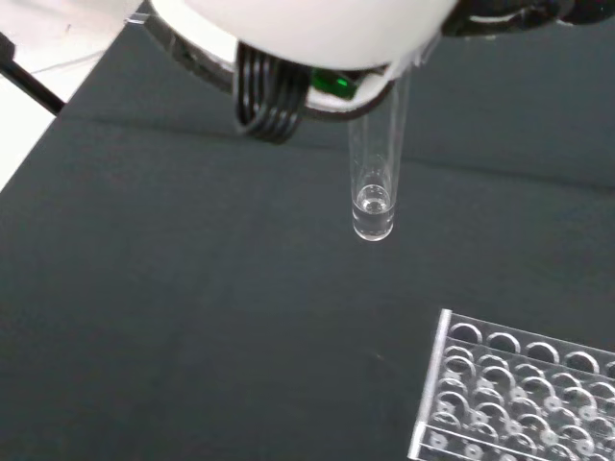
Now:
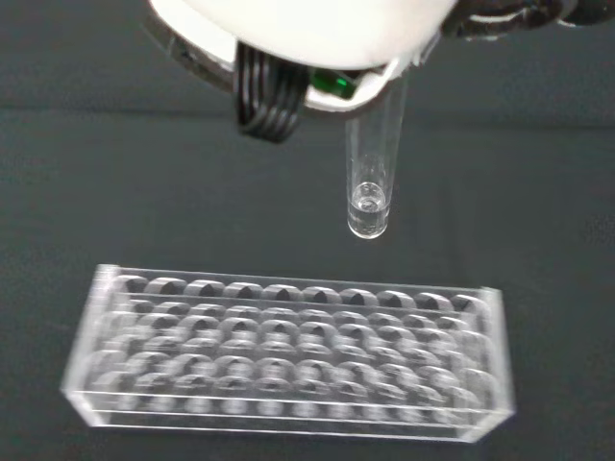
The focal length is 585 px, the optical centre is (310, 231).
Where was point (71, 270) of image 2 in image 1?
[390, 305]
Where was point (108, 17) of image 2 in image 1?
[424, 75]
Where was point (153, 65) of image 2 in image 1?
[466, 123]
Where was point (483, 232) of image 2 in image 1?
out of view
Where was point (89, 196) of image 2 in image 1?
[406, 239]
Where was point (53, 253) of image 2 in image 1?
[374, 286]
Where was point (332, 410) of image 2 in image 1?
out of view
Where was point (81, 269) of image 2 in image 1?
[398, 306]
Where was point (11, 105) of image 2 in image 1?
[340, 148]
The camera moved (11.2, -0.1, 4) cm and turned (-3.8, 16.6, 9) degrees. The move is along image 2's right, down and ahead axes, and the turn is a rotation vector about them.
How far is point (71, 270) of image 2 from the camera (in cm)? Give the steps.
Match in image 1: (390, 305)
Lens distortion: small
Corrected for the turn = (390, 305) rotated by (3.8, -16.6, -9) degrees = (228, 266)
Parallax in x = 228 - 71 = 157 px
Pixels from centre = 228 - 310 = -82 px
Depth = (focal length × move right - pixels from centre × move ahead) / parallax = (585 × 11.2 - (-82) × 4) / 157 = (6552 - (-328)) / 157 = 6880 / 157 = 43.8 cm
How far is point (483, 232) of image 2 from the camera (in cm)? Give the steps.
Match in image 1: out of view, so can't triangulate
Estimated depth ≈ 49.8 cm
